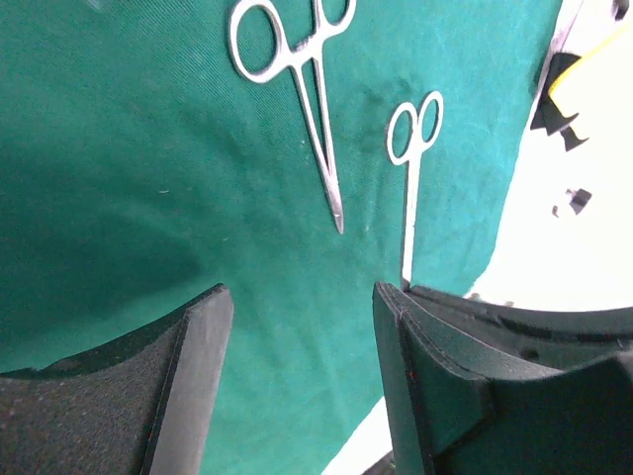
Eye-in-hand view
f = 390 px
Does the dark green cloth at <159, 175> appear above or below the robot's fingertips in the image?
Above.

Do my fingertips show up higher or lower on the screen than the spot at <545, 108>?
Lower.

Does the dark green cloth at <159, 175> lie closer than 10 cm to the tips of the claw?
Yes.

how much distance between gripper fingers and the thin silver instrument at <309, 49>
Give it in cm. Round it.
9

